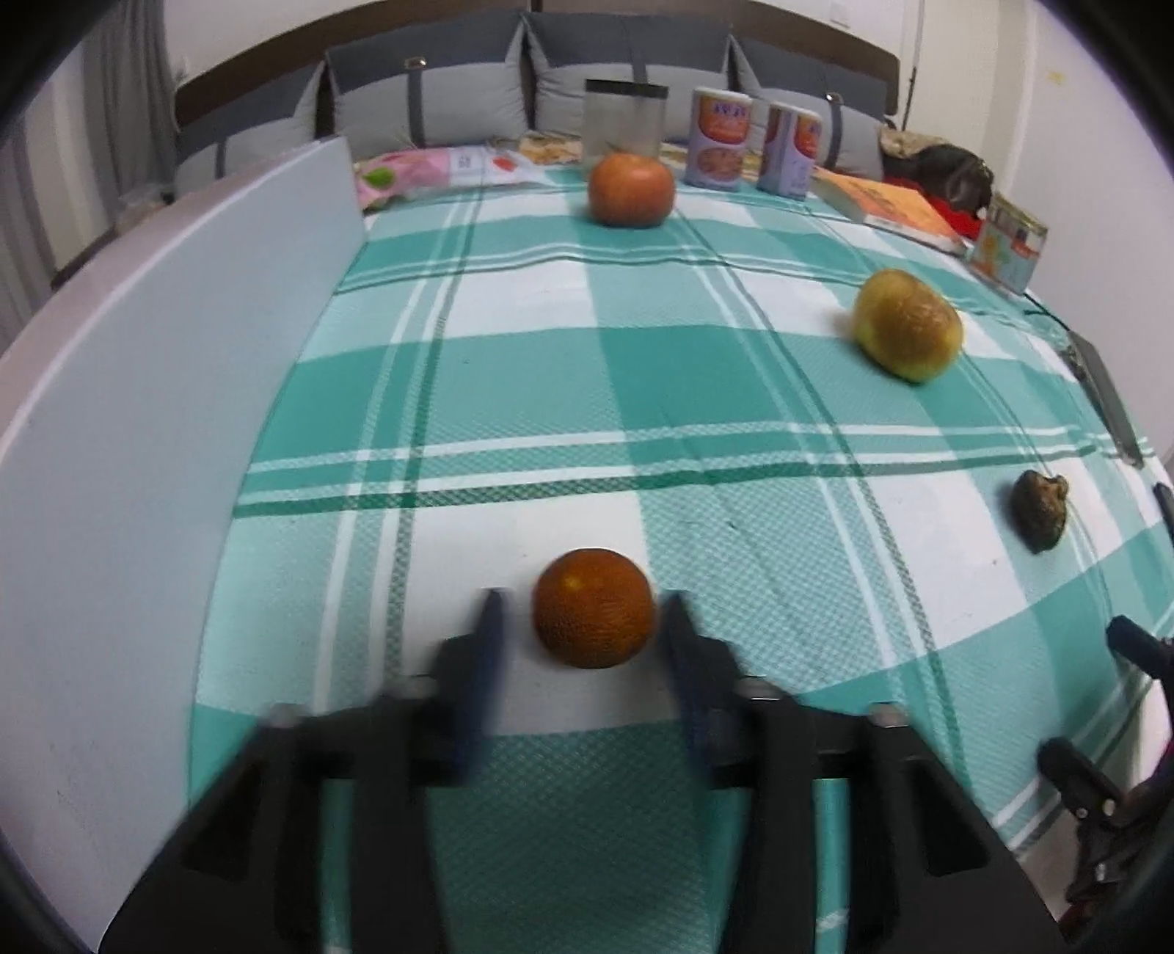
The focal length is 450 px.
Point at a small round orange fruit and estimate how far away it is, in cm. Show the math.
Pixel: (593, 597)
Edges: (532, 608), (654, 608)
Apparent span = 654 − 532 = 122 px
Physical span ≈ 3.0 cm
Depth = focal length × physical span ÷ apparent span = 450 × 3.0 ÷ 122 = 11.1 cm
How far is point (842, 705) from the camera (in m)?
0.106
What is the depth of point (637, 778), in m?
0.098
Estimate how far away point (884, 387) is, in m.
0.196
